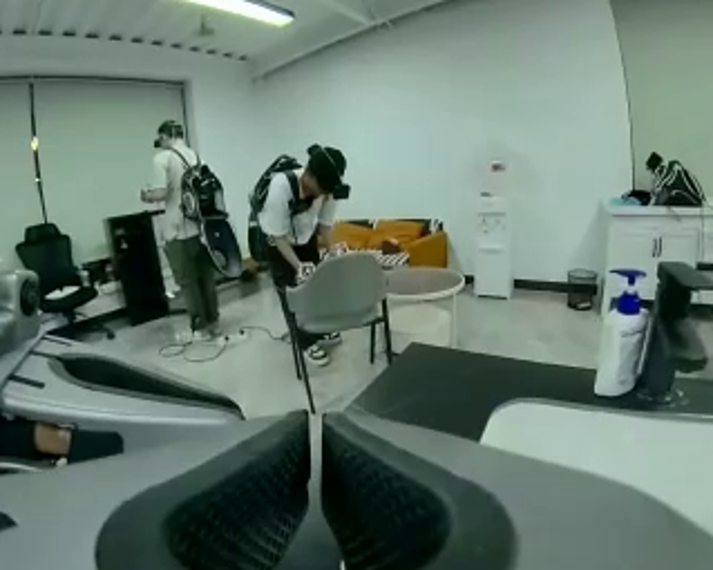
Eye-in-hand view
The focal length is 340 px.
The distance from the camera to point 121,209 is 3.04 m.
Point 322,130 lies at roughly 3.72 m from the camera.
In this image, the depth of point 566,16 is roughly 2.15 m.
